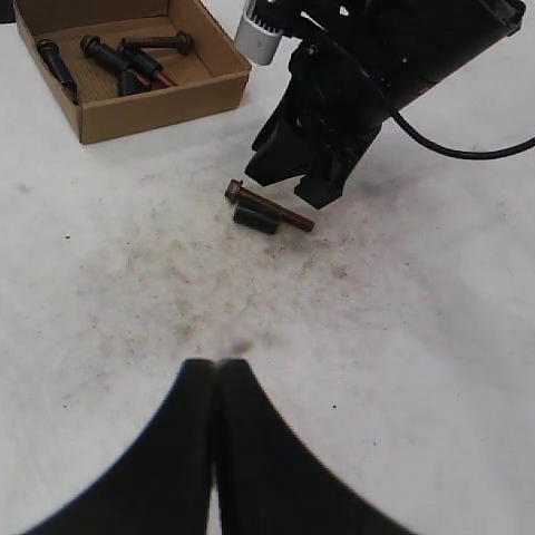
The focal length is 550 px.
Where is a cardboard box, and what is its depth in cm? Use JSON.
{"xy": [165, 99], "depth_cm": 44.3}
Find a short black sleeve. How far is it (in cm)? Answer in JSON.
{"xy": [256, 219], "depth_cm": 41.1}
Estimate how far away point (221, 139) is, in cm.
47.5
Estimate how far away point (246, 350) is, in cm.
36.3
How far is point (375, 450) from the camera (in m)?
0.340
